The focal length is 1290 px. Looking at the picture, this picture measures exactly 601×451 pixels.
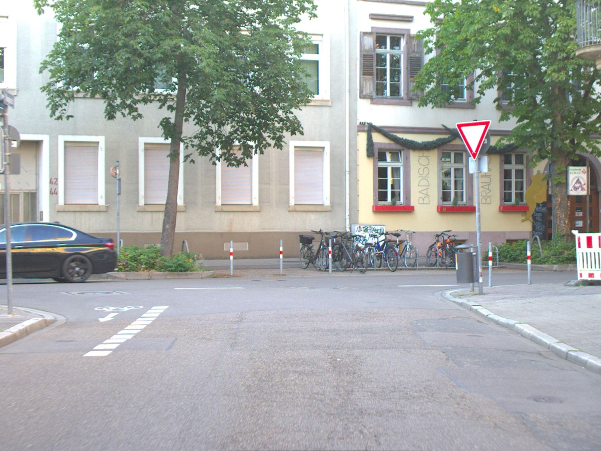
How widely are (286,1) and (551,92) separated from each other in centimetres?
898

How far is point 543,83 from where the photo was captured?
3901 cm

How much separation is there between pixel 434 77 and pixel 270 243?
24.3 feet

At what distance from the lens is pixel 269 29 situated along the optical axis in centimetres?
3614

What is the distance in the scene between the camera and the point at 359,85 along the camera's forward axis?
140 ft

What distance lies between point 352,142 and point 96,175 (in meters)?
8.64

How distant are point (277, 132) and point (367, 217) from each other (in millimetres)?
7167

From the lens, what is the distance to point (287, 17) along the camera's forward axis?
33.9 metres

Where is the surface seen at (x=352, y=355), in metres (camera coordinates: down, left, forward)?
(1.40, -0.56, 14.01)

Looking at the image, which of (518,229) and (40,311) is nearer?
(40,311)

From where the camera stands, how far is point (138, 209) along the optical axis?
1571 inches

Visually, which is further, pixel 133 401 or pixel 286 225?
pixel 286 225

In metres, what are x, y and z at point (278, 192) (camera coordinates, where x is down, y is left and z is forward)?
(-1.06, 0.71, 41.69)

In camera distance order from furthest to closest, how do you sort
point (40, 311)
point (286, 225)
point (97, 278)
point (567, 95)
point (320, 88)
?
point (286, 225) > point (567, 95) > point (320, 88) > point (97, 278) > point (40, 311)

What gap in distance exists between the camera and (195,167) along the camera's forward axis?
133 feet

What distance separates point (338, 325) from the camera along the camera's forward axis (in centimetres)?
1771

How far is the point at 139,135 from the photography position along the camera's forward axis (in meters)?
40.0

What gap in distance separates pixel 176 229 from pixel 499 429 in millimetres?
25676

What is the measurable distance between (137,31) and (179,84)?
6.63m

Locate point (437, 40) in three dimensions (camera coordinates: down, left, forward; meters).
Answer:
(-6.25, -4.66, 43.79)

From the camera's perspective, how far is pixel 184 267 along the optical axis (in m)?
33.6

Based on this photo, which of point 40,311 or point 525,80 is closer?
point 40,311

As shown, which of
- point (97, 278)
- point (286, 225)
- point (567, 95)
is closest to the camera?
point (97, 278)
